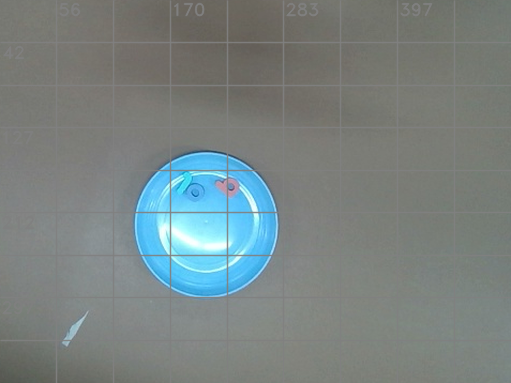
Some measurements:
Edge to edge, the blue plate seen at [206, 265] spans 198 mm.
